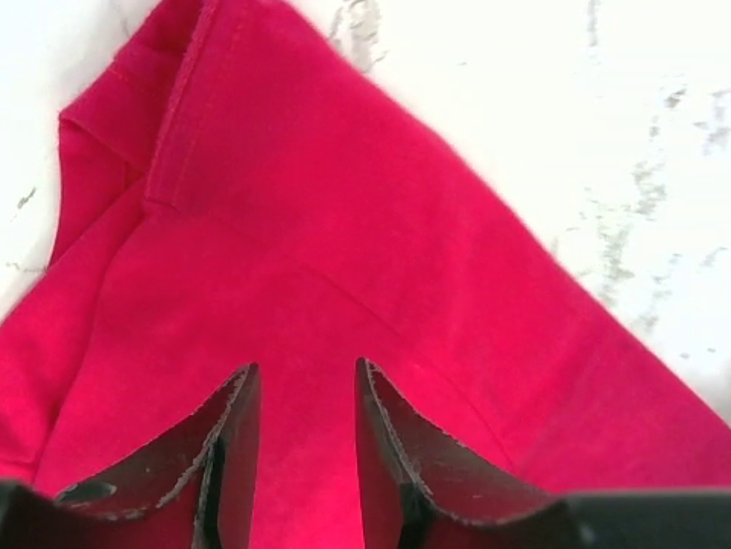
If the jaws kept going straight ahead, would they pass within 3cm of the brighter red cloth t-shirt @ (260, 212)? yes
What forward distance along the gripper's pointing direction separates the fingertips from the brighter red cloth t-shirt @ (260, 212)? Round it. about 6cm
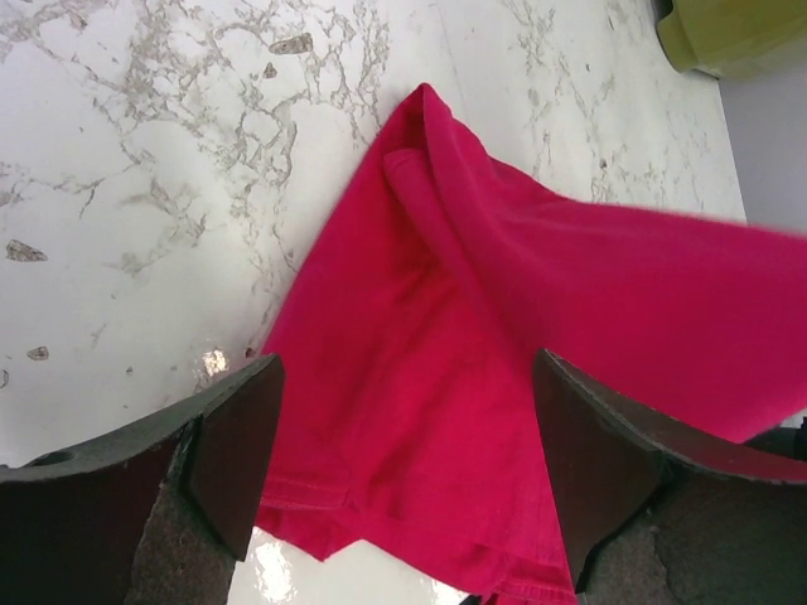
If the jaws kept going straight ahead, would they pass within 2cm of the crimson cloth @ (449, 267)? no
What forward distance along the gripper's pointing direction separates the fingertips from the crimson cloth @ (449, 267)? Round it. about 9cm
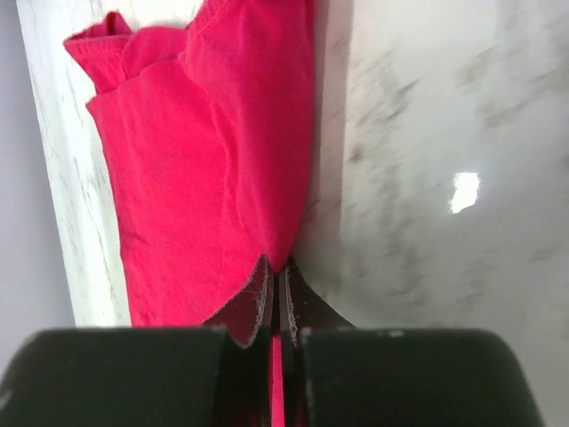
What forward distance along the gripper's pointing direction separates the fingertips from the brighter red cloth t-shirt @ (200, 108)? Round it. about 7cm
